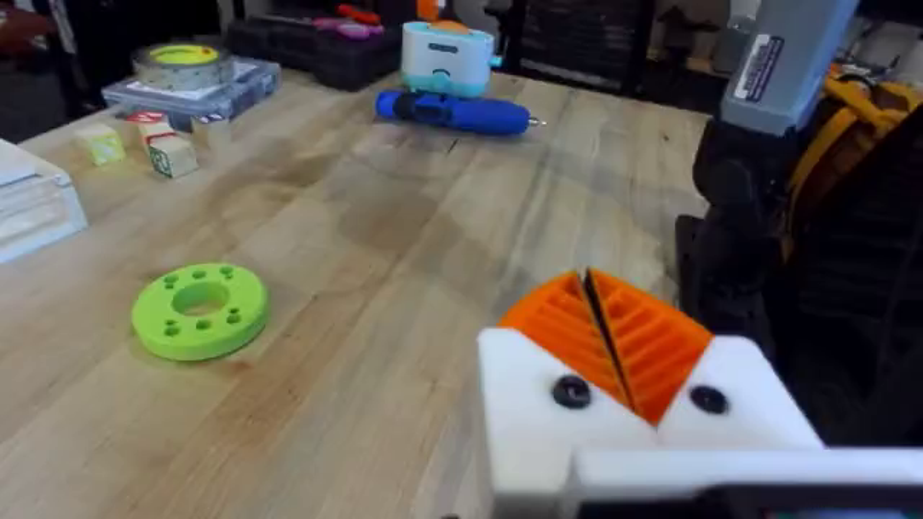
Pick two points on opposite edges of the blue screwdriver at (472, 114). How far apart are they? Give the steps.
Real size: about 23.3 cm
Edge pixels: (376, 105), (542, 122)
Size in pixels = sqrt((542 - 376)^2 + (122 - 105)^2) = 167 px
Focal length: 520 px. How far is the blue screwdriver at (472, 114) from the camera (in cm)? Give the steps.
Distance from the camera = focal length * real size / size in pixels = 520 * 23.3 / 167 = 72.6 cm
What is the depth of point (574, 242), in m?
0.523
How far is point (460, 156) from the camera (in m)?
0.652
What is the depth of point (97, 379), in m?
0.335
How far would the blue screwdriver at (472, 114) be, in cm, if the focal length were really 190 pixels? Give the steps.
Distance from the camera = focal length * real size / size in pixels = 190 * 23.3 / 167 = 26.5 cm
